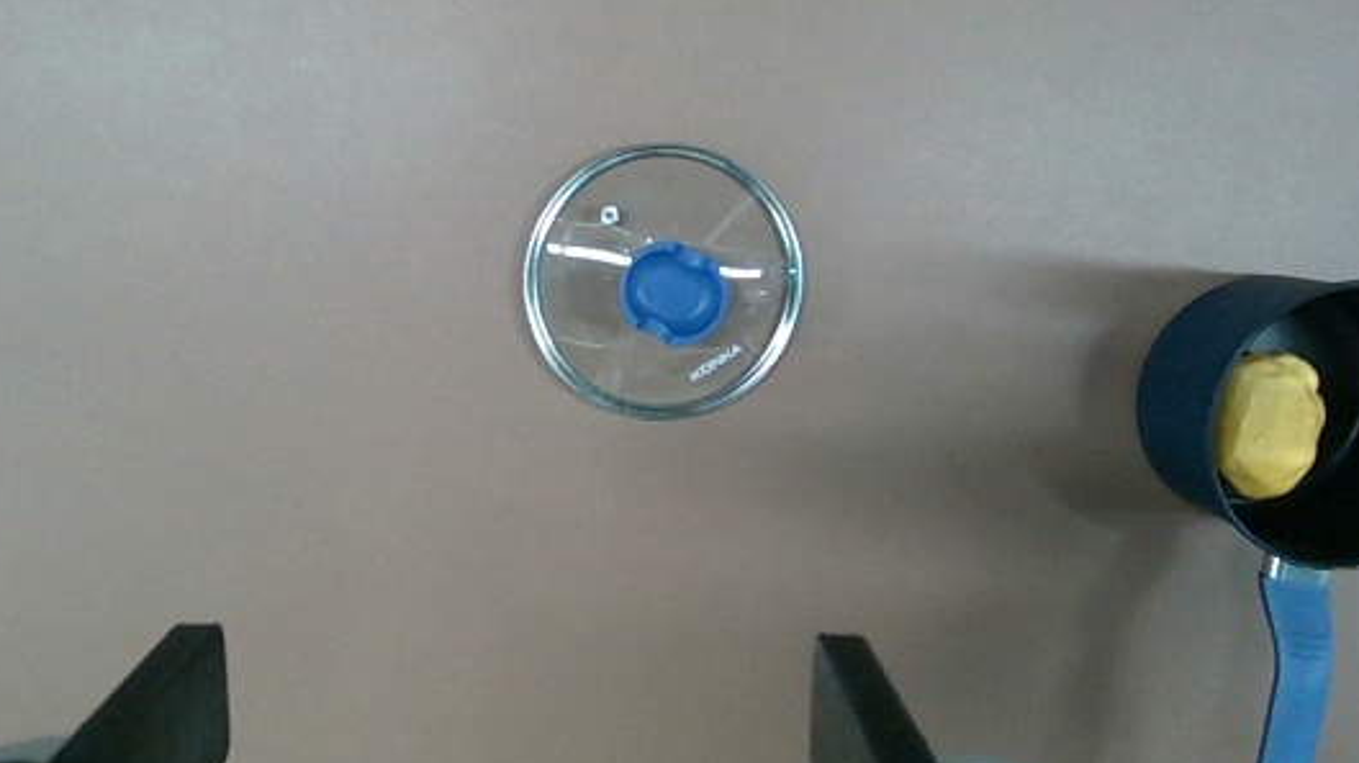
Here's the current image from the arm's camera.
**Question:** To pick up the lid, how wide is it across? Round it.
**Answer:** ~17 centimeters

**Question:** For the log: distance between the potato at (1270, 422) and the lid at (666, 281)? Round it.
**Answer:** ~38 centimeters

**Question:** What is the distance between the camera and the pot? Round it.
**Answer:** ~60 centimeters

